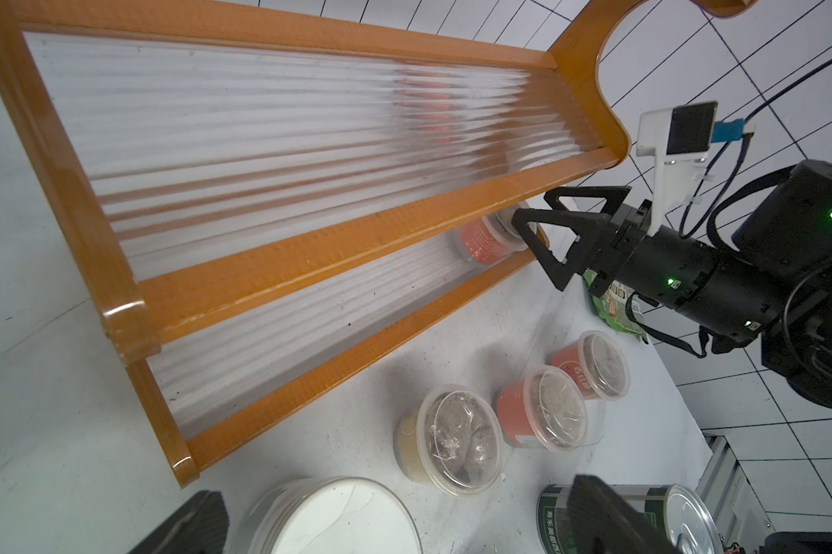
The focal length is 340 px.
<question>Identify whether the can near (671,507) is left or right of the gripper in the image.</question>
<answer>right</answer>
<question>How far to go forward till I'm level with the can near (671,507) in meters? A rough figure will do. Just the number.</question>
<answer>0.11</answer>
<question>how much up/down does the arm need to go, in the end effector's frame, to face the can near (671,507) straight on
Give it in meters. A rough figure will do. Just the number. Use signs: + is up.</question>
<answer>-0.17</answer>
